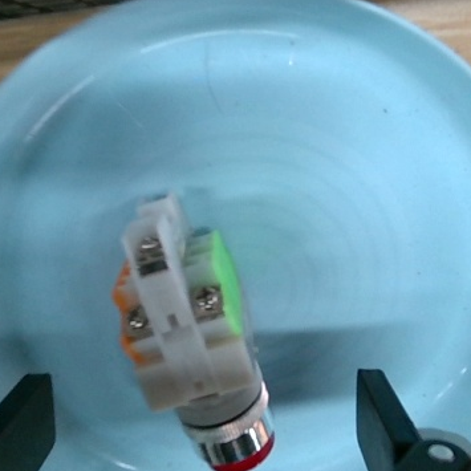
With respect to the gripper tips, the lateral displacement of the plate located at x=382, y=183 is 6 cm to the right.
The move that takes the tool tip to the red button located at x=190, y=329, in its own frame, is 0 cm to the left, 3 cm up and 3 cm back.
